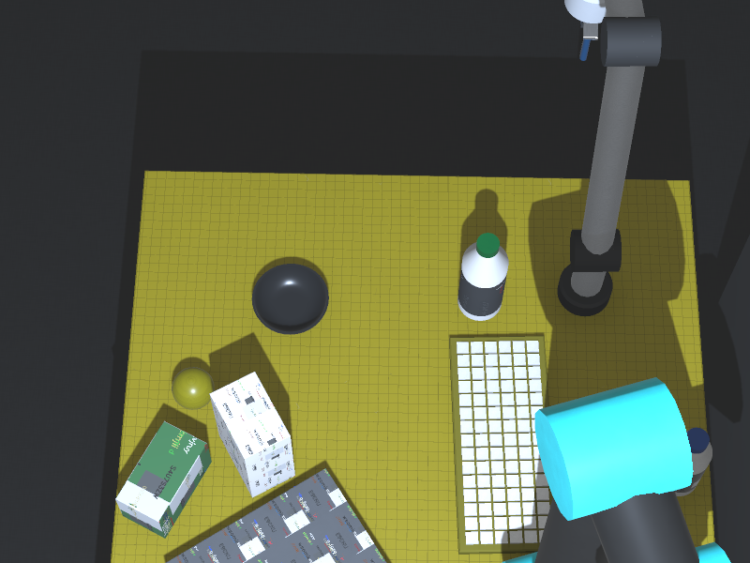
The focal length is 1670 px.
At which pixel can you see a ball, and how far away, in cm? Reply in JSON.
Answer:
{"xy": [192, 388], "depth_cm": 219.7}

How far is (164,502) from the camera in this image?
6.923 ft

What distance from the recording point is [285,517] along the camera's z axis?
214.3cm

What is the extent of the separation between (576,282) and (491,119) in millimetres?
1116

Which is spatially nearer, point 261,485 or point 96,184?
point 261,485

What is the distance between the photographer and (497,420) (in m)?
2.219

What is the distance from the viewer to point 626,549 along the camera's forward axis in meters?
1.590

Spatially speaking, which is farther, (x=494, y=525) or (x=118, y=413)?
(x=118, y=413)

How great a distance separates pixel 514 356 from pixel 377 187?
0.326m

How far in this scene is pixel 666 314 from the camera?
7.562ft

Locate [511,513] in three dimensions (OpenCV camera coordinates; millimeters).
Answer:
(177, 301, 2165)

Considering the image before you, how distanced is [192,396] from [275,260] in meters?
0.250

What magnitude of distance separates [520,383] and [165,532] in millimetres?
510

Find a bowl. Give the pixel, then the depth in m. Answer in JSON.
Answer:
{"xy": [290, 298], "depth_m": 2.308}

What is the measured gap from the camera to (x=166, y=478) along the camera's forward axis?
6.968ft

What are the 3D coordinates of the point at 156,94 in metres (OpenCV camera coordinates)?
(-0.439, -0.375, 3.348)

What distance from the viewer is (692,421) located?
2238mm

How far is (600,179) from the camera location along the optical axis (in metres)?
2.059

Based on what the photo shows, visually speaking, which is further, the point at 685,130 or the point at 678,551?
the point at 685,130
